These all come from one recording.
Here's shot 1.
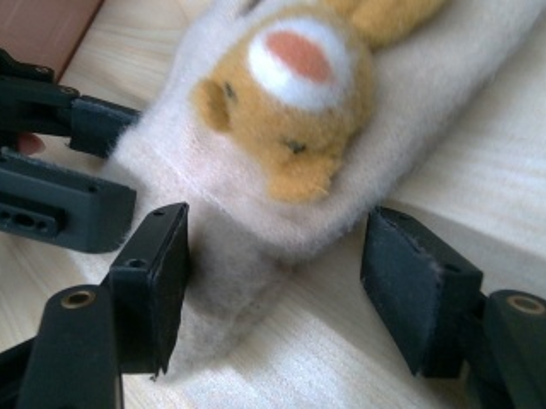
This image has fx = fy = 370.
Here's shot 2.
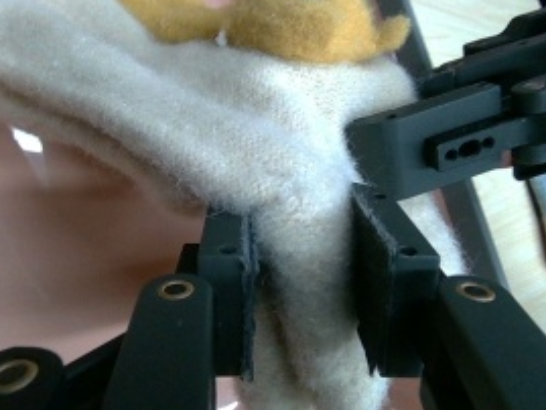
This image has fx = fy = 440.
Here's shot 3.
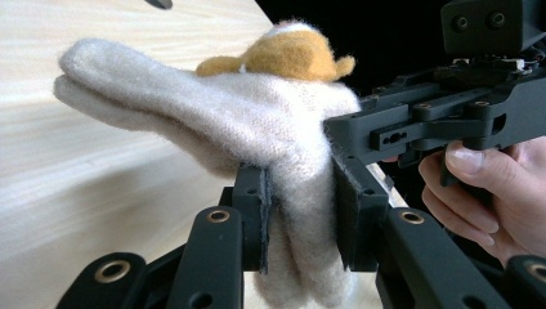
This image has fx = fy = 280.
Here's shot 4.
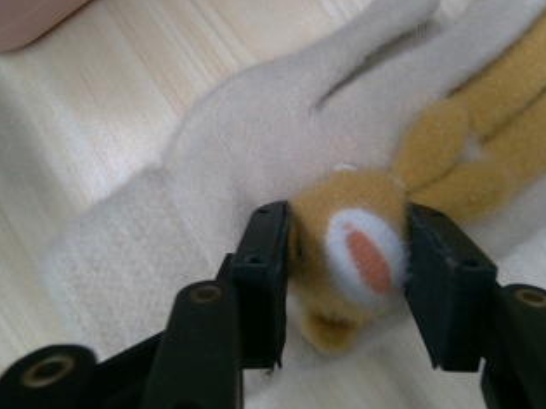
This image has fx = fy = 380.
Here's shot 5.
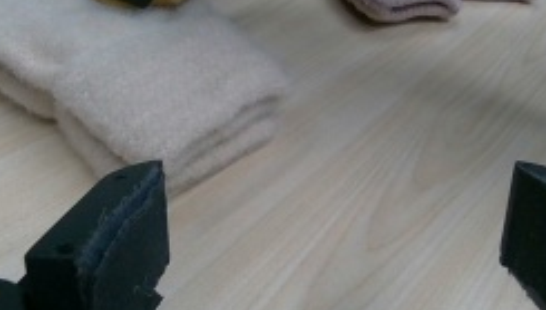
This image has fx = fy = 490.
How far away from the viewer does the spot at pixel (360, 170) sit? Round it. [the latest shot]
approximately 21 cm

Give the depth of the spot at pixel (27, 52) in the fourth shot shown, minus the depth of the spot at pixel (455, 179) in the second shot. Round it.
5 cm

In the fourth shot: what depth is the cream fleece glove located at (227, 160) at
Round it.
approximately 10 cm

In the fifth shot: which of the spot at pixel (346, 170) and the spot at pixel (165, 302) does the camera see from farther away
the spot at pixel (346, 170)

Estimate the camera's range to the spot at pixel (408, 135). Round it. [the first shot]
approximately 10 cm

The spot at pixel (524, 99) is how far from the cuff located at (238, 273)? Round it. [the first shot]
approximately 9 cm

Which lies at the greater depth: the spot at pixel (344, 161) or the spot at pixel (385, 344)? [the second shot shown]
the spot at pixel (344, 161)

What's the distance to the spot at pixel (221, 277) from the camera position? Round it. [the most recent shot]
approximately 16 cm

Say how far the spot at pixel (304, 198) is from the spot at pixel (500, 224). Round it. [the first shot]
approximately 5 cm

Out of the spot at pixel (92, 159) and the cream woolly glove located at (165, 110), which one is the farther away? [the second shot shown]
the spot at pixel (92, 159)

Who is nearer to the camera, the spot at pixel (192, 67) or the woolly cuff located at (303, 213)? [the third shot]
the woolly cuff located at (303, 213)

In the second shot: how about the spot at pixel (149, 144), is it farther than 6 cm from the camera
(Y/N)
Y

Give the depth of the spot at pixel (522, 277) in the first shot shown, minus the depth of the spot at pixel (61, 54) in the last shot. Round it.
-8 cm

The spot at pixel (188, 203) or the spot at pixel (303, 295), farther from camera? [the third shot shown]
the spot at pixel (188, 203)

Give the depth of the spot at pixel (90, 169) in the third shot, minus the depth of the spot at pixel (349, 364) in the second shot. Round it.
14 cm

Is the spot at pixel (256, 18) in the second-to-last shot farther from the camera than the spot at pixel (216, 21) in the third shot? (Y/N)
N

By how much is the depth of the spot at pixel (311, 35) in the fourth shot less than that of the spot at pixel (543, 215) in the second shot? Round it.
25 cm

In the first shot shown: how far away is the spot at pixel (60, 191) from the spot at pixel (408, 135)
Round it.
approximately 10 cm

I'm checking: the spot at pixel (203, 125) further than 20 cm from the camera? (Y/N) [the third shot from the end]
N

